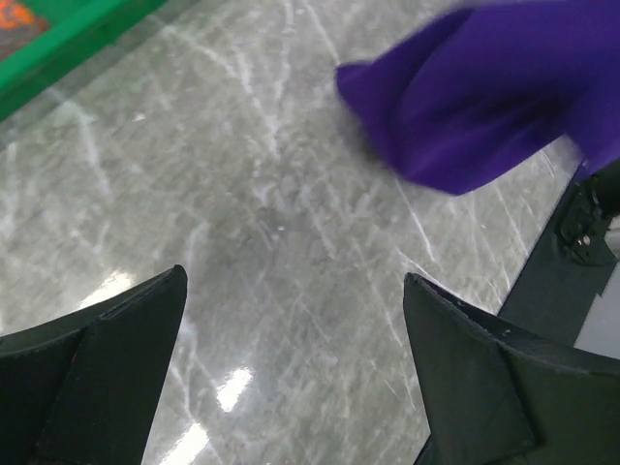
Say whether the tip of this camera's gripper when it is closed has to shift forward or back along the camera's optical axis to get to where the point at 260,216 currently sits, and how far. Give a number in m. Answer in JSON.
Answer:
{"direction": "forward", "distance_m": 0.203}

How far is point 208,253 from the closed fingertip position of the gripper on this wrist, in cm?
20.1

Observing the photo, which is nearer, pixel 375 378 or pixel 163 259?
pixel 163 259

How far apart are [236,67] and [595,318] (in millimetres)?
531

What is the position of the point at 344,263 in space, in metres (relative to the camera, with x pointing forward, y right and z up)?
(0.376, 0.035, -0.028)

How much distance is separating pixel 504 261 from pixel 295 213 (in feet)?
0.864

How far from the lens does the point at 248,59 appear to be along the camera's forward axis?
0.368 metres

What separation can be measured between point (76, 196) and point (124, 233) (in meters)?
0.047

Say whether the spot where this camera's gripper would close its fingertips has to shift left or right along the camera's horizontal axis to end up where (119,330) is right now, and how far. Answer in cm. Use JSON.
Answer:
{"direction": "left", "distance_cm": 4.3}

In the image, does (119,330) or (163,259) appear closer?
(119,330)

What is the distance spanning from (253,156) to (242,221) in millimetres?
63

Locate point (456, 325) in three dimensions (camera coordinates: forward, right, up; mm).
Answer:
(95, 37, -23)

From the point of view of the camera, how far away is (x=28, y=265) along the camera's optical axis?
28.6 centimetres

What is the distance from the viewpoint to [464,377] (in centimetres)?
9.1

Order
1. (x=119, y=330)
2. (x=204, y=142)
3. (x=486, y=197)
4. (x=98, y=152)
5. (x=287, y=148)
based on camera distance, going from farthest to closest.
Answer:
(x=486, y=197)
(x=287, y=148)
(x=204, y=142)
(x=98, y=152)
(x=119, y=330)

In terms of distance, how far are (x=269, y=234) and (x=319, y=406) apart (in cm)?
16.6

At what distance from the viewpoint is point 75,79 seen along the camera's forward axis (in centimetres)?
31.3

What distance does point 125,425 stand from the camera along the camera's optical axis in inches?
4.02

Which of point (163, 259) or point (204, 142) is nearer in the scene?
point (163, 259)

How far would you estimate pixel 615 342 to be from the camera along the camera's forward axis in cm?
49.4

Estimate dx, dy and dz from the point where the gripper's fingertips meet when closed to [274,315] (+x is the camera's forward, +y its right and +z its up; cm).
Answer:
(19.7, -2.5, -5.6)

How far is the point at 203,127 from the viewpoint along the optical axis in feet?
1.132

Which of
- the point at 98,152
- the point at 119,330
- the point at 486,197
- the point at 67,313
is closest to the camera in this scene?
the point at 119,330

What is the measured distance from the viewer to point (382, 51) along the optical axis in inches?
16.69

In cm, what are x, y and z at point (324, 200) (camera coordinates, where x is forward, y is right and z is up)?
(37.7, 1.5, 3.5)

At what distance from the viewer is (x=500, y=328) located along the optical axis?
9.0 cm

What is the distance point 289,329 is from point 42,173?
242mm
